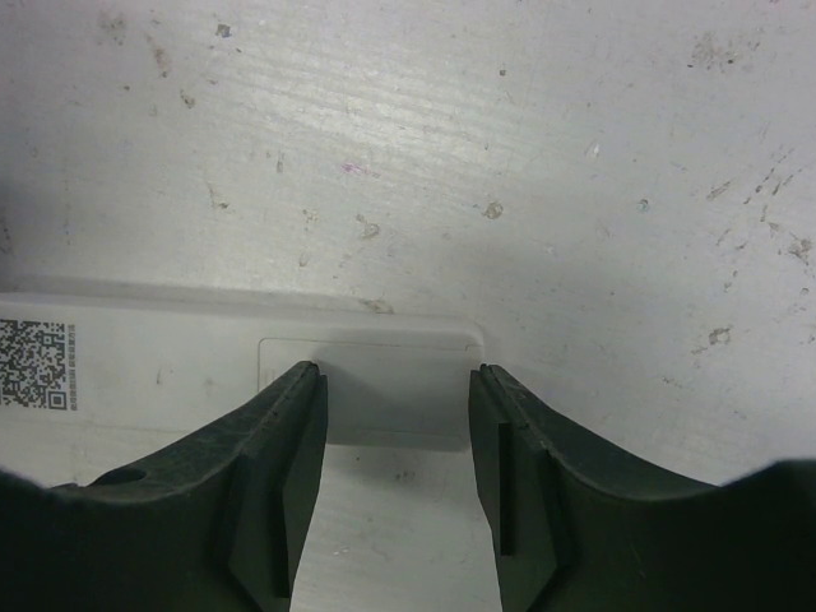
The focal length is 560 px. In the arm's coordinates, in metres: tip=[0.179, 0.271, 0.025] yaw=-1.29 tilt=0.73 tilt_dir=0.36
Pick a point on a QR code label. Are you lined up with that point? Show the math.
QR code label: pixel (27, 347)
Where the gripper would land if lowered vertically: (396, 372)
Error right in the image: about -0.104 m
Error up in the image: about 0.005 m
Image right, in the arm's axes = (cos(yaw), sin(yaw)) = (cos(-1.29), sin(-1.29)) = (0.277, -0.961)
Image up, in the arm's axes = (-sin(yaw), cos(yaw)) = (0.961, 0.277)
Move = error right * image right + error up * image up = -0.104 * (0.277, -0.961) + 0.005 * (0.961, 0.277) = (-0.024, 0.101) m
Target = tip + move = (0.179, 0.271) + (-0.024, 0.101) = (0.155, 0.372) m
Length of the move = sqrt((-0.024)^2 + 0.101^2) = 0.104 m
Lined up (within 0.02 m)? 0.104 >= 0.02, so no
